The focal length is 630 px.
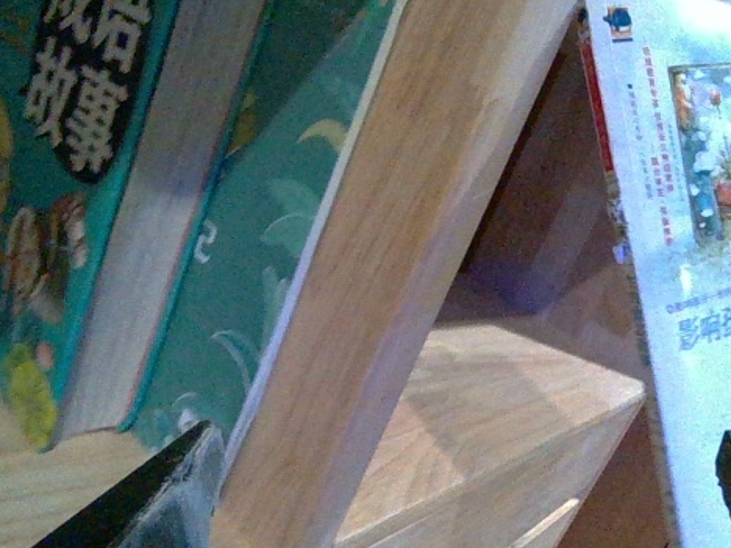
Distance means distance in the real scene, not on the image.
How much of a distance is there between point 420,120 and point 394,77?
1.9 cm

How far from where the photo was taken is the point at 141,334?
0.277 m

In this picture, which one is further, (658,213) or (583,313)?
(583,313)

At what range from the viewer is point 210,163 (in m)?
0.258

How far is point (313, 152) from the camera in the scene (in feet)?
0.752

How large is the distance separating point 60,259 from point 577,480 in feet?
1.818

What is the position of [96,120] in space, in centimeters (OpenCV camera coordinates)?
(-10.1, -5.7, 24.7)

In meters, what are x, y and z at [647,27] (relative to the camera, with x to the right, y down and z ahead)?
(0.097, -0.085, 0.213)

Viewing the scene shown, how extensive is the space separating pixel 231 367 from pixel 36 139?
12.8 centimetres

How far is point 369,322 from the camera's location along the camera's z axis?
0.218 m

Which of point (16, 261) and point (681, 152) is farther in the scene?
point (16, 261)

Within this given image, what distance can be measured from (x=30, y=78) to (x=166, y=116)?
0.086m

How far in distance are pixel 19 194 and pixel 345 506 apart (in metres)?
0.197

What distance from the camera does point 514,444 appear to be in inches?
16.93

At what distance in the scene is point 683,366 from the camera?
20.6cm

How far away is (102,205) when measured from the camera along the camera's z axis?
24.2 centimetres

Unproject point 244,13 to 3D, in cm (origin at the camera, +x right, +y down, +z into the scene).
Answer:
(-4.4, -9.5, 23.7)

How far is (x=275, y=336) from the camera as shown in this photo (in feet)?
0.795

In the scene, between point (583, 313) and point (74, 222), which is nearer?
point (74, 222)

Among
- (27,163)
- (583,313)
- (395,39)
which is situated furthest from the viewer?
(583,313)

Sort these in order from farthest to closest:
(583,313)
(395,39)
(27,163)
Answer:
(583,313)
(27,163)
(395,39)

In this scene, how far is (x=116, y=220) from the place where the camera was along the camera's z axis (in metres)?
0.244

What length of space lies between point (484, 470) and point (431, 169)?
0.245 meters
